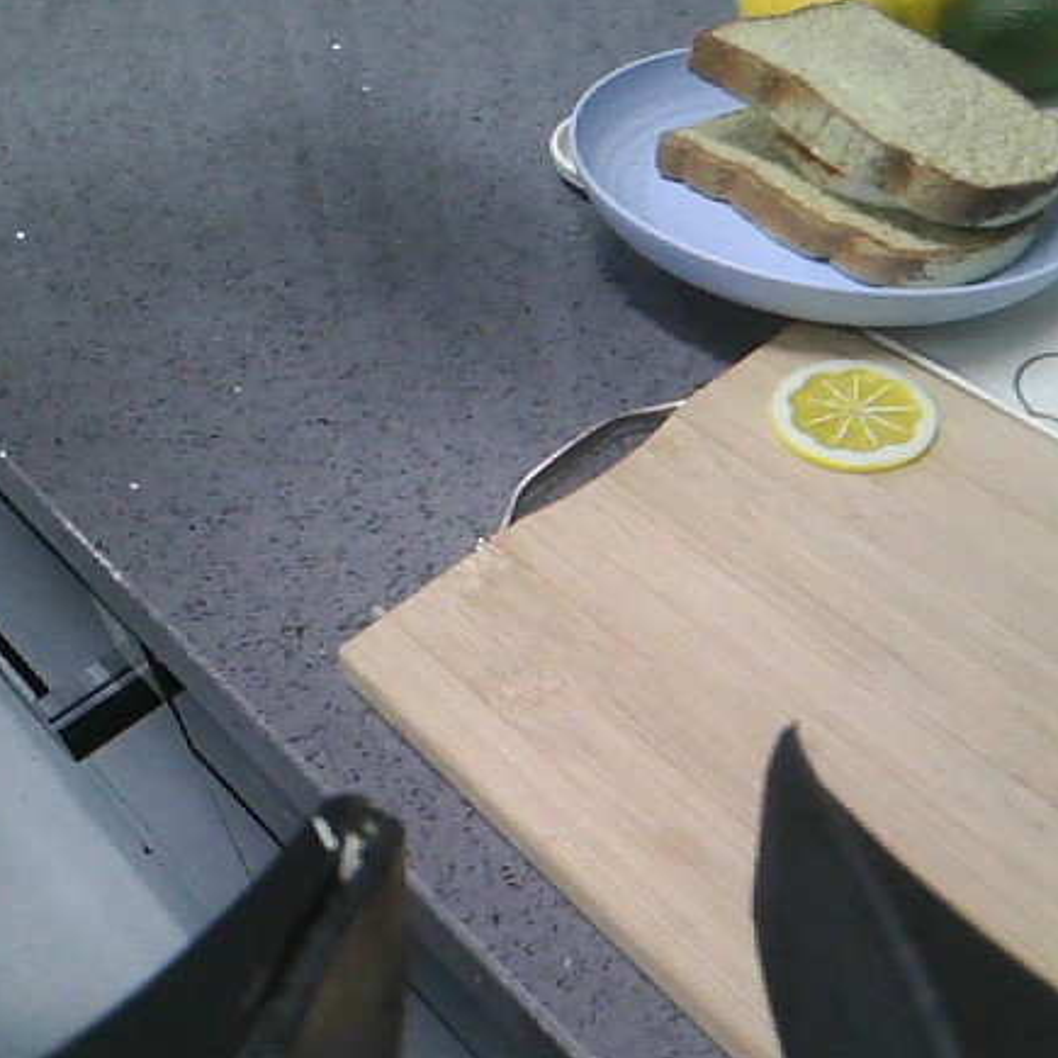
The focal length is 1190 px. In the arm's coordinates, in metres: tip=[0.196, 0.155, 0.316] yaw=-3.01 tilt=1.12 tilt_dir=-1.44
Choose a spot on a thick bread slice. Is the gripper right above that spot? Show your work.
Thick bread slice: pixel (733, 159)
Where the gripper would land: below the image
Offset right in the image ≈ 0.073 m
Offset up in the image ≈ 0.409 m
Image right, in the arm's axes = (cos(yaw), sin(yaw)) = (cos(-3.01), sin(-3.01)) = (-0.991, -0.131)
Image up, in the arm's axes = (-sin(yaw), cos(yaw)) = (0.131, -0.991)
Move = offset right · image right + offset up · image up = 0.073 · (-0.991, -0.131) + 0.409 · (0.131, -0.991) = (-0.019, -0.415) m
Target = tip + move = (0.196, 0.155) + (-0.019, -0.415) = (0.177, -0.260) m
Length of the move = √((-0.019)² + (-0.415)²) = 0.415 m
Lined up (within 0.02 m)? 0.415 ≥ 0.02, so no
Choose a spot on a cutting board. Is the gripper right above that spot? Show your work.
Cutting board: pixel (1056, 684)
Where the gripper would land: below the image
Offset right in the image ≈ 0.144 m
Offset up in the image ≈ 0.157 m
Image right, in the arm's axes = (cos(yaw), sin(yaw)) = (cos(-3.01), sin(-3.01)) = (-0.991, -0.131)
Image up, in the arm's axes = (-sin(yaw), cos(yaw)) = (0.131, -0.991)
Move = offset right · image right + offset up · image up = 0.144 · (-0.991, -0.131) + 0.157 · (0.131, -0.991) = (-0.122, -0.174) m
Target = tip + move = (0.196, 0.155) + (-0.122, -0.174) = (0.074, -0.019) m
Length of the move = √((-0.122)² + (-0.174)²) = 0.213 m
Lined up (within 0.02 m)? 0.213 ≥ 0.02, so no
